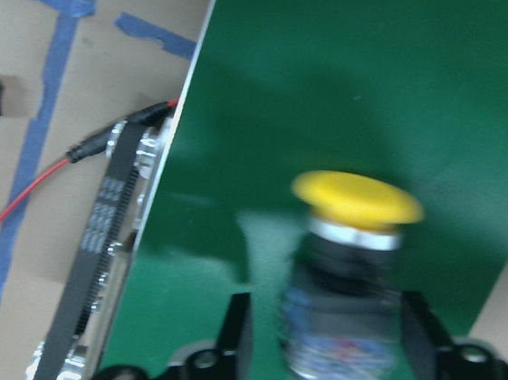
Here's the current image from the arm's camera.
(1) Can the hand, opened 0.93 centimetres, get around the yellow button near (355, 203)? Reply YES or NO.
Solution: NO.
